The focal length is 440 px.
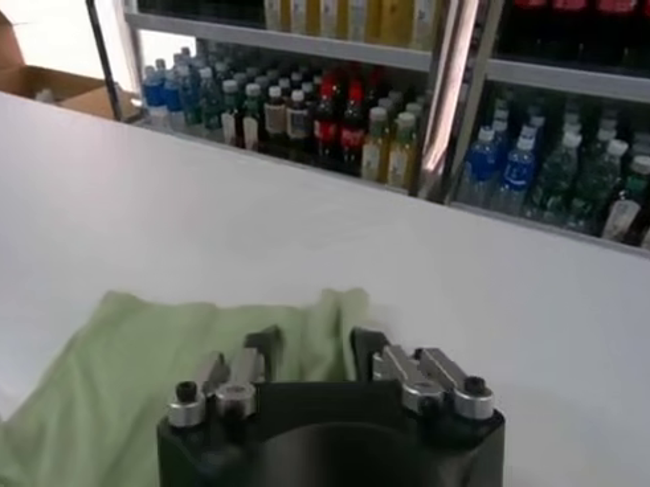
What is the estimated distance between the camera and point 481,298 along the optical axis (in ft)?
0.914

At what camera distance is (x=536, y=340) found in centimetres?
25.6

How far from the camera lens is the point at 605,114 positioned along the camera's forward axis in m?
0.834

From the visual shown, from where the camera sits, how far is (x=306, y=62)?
1.064 meters

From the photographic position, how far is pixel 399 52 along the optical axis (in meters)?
0.794

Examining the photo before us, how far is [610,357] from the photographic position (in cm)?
24.9

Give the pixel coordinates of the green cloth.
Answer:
(101, 377)

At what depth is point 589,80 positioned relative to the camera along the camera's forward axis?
0.690 metres
